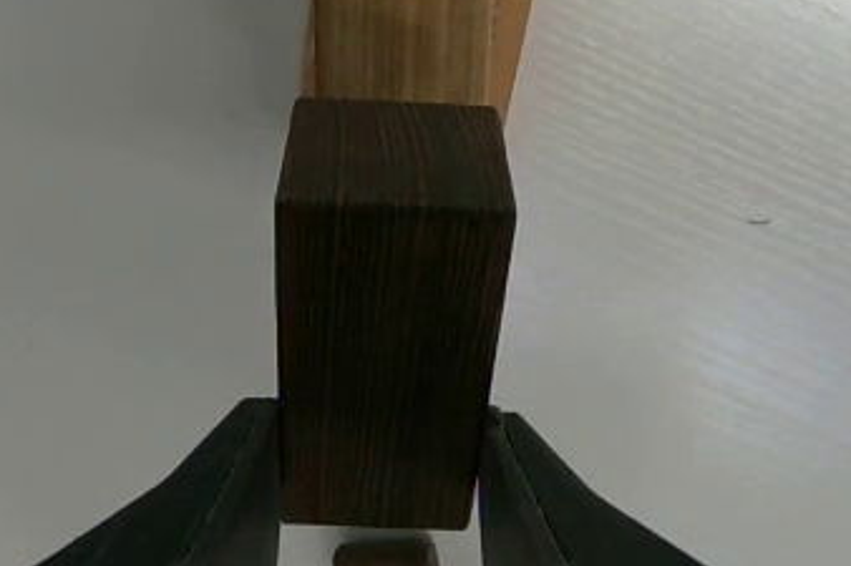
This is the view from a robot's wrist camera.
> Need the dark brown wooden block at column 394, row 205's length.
6.3 cm
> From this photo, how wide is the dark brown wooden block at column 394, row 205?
2.9 cm
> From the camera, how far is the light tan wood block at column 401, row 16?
16.4 cm
